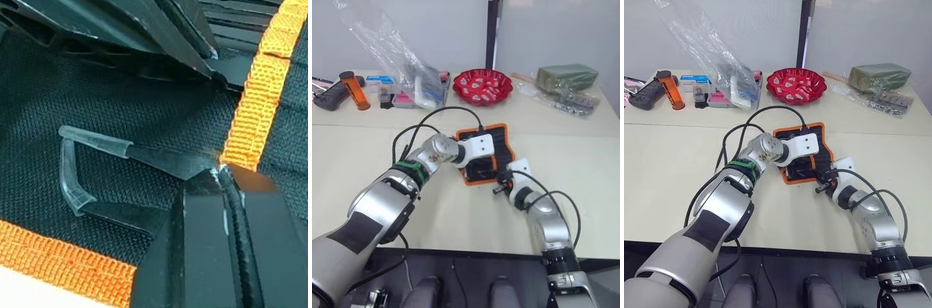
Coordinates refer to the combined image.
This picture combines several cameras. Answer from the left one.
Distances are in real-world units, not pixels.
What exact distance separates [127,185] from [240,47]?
2.24 inches

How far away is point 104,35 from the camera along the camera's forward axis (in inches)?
4.19

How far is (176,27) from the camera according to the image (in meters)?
0.120

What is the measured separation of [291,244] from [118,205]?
5.5 centimetres

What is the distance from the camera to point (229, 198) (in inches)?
3.06

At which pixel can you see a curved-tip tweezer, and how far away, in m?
(71, 181), 0.116 m

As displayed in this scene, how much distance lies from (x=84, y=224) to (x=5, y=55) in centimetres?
7.1

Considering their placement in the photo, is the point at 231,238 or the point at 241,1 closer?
the point at 231,238

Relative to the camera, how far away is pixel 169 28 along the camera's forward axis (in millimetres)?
113

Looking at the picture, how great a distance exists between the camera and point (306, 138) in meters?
0.111

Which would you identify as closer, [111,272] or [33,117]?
[111,272]

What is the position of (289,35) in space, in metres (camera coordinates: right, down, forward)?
(0.043, -0.037, 0.136)

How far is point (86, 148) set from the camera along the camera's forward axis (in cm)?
12.3

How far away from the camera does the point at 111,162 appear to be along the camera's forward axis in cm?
12.0

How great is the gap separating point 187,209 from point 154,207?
0.039 m

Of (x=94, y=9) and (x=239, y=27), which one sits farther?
(x=239, y=27)

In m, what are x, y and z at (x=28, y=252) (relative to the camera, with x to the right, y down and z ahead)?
(-0.029, 0.023, 0.105)

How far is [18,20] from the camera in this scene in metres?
0.113
